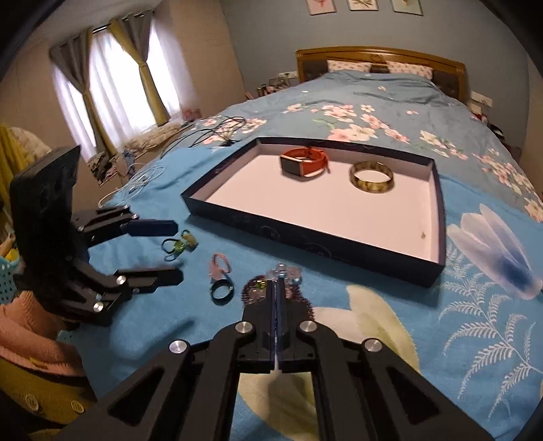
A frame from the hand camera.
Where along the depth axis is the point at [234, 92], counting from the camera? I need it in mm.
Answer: 2495
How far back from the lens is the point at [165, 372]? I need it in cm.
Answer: 4.7
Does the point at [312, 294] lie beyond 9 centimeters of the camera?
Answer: yes
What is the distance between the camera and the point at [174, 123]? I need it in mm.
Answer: 2126
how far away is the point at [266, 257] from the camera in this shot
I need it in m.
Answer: 0.195
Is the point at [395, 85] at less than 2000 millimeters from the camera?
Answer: yes
